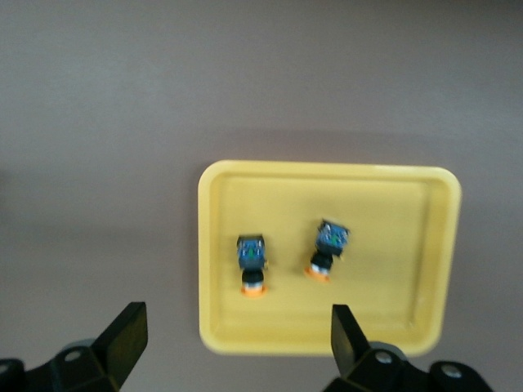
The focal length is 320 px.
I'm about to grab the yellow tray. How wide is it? 13.2 inches
